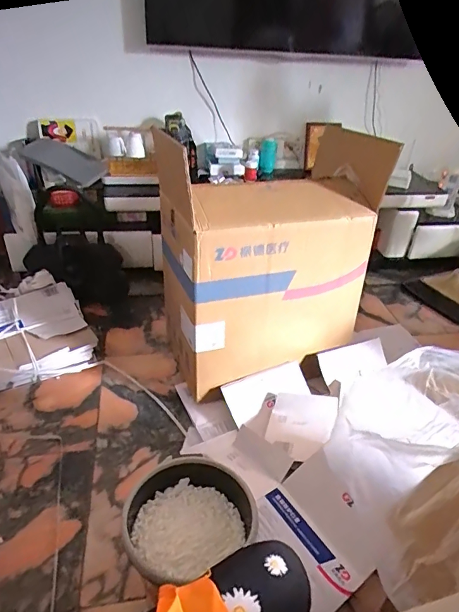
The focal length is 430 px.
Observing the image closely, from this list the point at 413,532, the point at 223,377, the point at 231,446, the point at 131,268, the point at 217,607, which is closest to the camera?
the point at 217,607

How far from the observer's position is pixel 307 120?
2.033 meters

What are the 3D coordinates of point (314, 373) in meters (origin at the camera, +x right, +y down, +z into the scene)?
(0.267, 0.212, 1.351)

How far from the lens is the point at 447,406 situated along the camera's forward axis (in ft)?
2.177

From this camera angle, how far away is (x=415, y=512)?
61.2cm

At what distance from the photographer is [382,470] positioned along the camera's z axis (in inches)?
25.59

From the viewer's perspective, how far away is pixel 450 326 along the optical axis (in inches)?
68.94

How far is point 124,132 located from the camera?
1768 millimetres

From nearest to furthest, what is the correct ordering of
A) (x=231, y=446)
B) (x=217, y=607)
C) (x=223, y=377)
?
(x=217, y=607)
(x=231, y=446)
(x=223, y=377)

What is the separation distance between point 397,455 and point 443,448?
0.064 m

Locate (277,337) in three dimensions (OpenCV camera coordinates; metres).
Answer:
(0.142, 0.094, 1.262)

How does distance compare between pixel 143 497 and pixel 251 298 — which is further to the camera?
pixel 251 298

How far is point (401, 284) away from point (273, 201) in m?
1.108

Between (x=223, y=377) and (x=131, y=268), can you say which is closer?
(x=223, y=377)

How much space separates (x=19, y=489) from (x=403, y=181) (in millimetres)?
1871

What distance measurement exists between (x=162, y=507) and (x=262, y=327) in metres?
0.561

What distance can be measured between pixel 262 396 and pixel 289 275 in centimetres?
37.8

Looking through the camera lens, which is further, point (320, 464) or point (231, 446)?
point (231, 446)

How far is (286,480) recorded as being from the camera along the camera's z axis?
1.022 m

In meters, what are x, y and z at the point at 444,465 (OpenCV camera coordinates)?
(0.307, 0.228, 0.613)

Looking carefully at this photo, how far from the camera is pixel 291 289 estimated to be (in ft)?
3.947

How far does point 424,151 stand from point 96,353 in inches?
67.96

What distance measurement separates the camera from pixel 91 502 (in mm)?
1038
